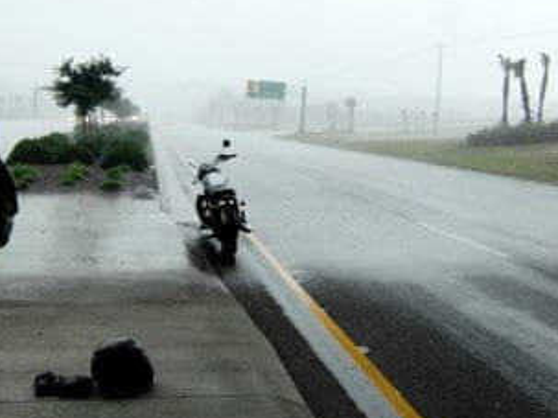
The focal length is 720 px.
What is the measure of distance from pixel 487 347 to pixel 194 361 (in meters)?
2.40

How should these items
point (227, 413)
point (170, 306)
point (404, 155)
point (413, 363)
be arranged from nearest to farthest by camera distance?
point (227, 413), point (413, 363), point (170, 306), point (404, 155)

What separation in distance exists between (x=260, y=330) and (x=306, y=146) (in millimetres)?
49198

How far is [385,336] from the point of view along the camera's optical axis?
243 inches

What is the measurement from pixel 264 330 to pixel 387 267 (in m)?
3.12

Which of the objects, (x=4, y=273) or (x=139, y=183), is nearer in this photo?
(x=4, y=273)

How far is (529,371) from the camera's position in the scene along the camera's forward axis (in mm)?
5243

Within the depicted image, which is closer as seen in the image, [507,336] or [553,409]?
[553,409]

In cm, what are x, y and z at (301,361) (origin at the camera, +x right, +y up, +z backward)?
(18, -117, -555)

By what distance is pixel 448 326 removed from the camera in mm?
6449

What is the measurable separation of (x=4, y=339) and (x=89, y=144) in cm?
1809

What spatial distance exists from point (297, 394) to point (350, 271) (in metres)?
4.26

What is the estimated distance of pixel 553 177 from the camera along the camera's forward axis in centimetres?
2433

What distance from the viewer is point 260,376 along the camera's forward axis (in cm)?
492

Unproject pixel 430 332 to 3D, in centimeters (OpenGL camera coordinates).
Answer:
(133, -109, -629)

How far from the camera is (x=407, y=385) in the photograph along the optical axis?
197 inches

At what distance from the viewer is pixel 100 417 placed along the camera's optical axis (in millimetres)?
4193

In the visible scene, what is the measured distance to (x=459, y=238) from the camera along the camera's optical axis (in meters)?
11.5

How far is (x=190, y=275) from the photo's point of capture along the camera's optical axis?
8199 millimetres

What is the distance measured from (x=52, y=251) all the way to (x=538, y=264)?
6229mm

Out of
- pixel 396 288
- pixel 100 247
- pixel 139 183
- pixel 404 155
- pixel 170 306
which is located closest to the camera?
pixel 170 306

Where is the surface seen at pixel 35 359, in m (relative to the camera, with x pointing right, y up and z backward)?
(-1.67, -1.05, -5.18)

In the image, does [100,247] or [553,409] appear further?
[100,247]
